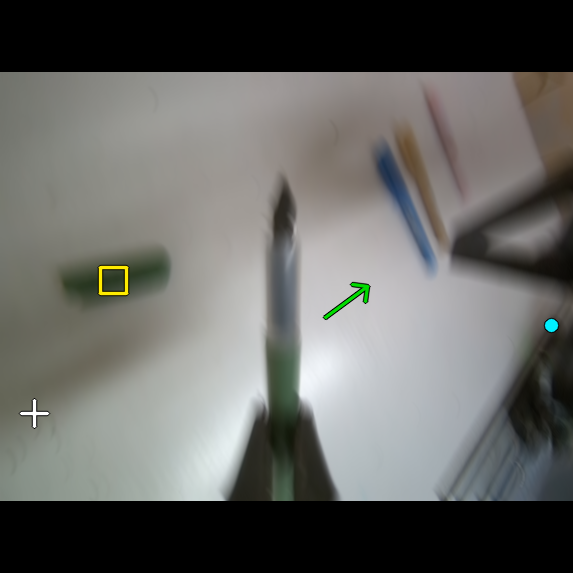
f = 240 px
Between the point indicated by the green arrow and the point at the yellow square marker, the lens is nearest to the point at the yellow square marker.
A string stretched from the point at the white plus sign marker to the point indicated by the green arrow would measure 10 inches.
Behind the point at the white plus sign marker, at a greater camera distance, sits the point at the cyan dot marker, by 11 inches.
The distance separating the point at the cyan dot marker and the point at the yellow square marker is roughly 24 inches.
